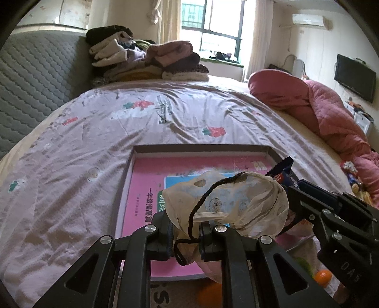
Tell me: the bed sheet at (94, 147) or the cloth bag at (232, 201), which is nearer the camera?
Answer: the cloth bag
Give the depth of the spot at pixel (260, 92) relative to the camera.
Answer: about 70.7 centimetres
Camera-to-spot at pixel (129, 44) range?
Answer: about 89.7 centimetres
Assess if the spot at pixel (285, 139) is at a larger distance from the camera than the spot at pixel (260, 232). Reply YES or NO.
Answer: YES
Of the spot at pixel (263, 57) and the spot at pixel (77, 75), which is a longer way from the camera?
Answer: the spot at pixel (263, 57)
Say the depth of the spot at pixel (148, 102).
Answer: about 50.8 centimetres
